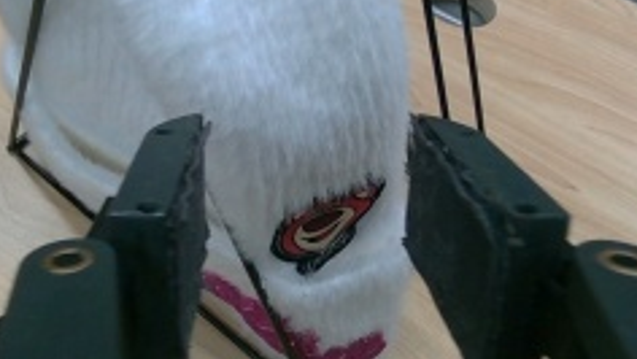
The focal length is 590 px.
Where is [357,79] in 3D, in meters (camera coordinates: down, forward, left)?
(-0.024, 0.141, -0.009)

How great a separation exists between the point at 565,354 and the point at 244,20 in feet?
0.284

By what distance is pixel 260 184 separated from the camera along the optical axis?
5.85 inches

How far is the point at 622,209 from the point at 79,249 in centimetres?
31.2

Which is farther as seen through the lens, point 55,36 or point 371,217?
point 371,217

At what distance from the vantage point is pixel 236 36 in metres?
0.124

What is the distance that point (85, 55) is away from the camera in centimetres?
17.0

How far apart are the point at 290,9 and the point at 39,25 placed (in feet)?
0.301

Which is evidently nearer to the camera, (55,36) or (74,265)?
(74,265)

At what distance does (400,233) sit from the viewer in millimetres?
207

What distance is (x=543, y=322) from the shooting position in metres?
0.077

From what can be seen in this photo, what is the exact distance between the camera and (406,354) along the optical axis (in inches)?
10.30

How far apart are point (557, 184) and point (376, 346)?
150mm

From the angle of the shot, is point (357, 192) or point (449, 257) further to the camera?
point (357, 192)

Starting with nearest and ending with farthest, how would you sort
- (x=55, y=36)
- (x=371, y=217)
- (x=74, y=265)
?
(x=74, y=265), (x=55, y=36), (x=371, y=217)

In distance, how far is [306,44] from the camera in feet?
0.431

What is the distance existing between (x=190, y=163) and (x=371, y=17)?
6.7 cm

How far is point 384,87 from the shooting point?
0.481 feet

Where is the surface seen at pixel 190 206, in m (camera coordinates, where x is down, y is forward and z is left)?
(0.004, 0.085, 0.019)

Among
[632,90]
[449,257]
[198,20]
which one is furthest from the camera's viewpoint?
[632,90]

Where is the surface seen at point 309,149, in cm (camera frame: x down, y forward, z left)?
(-0.8, 14.6, 0.3)

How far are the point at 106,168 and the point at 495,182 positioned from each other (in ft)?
0.582

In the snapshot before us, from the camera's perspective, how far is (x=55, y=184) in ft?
0.898
